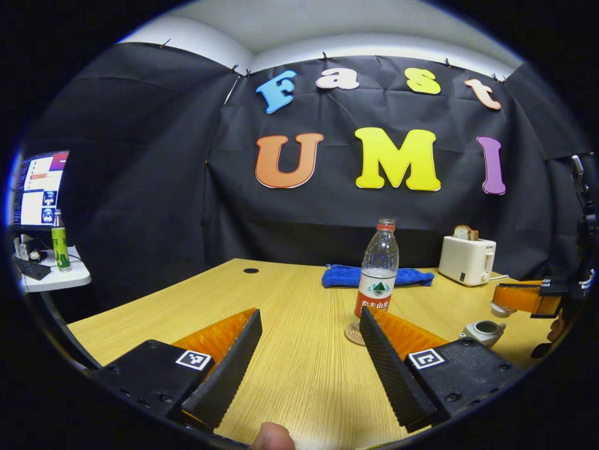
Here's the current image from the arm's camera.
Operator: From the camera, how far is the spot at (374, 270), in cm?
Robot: Close to 27.3 cm.
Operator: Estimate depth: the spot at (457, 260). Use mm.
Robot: Close to 470 mm.
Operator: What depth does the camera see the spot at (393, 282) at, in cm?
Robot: Approximately 27.0 cm.
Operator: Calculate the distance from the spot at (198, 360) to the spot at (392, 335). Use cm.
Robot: 10.7 cm
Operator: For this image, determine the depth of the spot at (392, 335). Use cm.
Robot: It's roughly 9.2 cm from the lens.
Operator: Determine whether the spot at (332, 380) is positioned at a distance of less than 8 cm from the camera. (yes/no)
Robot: No
